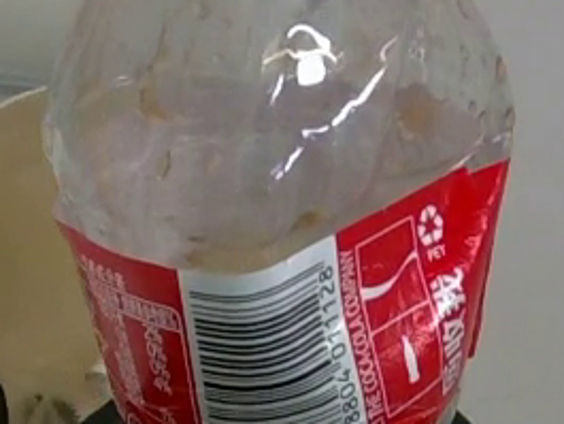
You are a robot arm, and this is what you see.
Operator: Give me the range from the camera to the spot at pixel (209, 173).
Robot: 9.4 centimeters
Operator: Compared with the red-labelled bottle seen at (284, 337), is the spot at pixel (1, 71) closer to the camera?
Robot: no
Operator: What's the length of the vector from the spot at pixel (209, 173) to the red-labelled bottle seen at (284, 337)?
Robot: 2.0 centimeters
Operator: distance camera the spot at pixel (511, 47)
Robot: 60.0 centimeters
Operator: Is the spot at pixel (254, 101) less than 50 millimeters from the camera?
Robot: no
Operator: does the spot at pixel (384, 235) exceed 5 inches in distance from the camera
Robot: no
